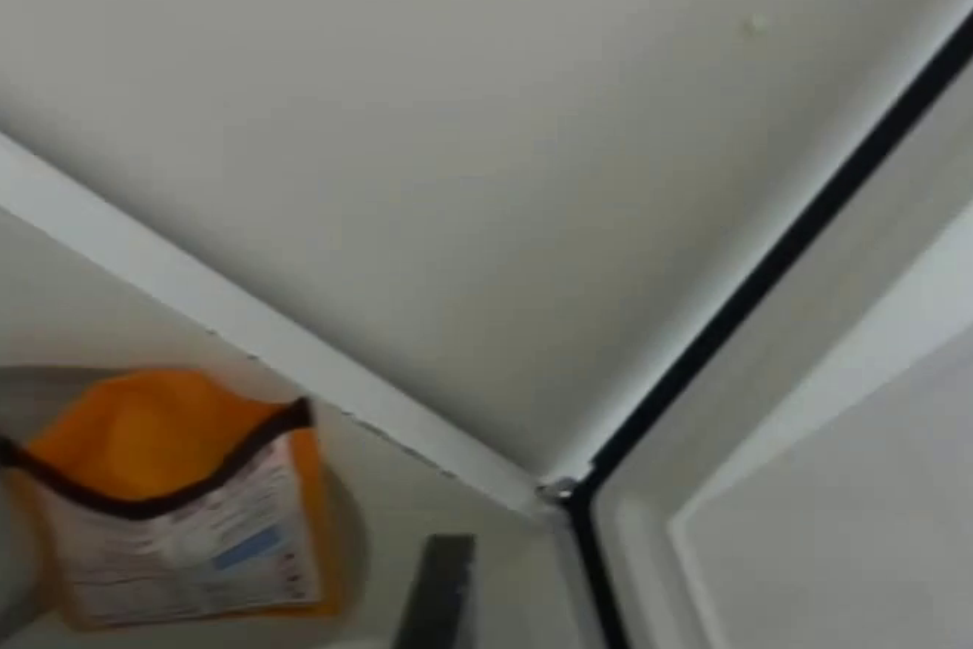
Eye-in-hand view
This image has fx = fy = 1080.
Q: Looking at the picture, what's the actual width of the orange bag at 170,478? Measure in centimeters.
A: 13.5 centimeters
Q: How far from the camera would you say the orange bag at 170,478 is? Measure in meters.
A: 0.501 meters
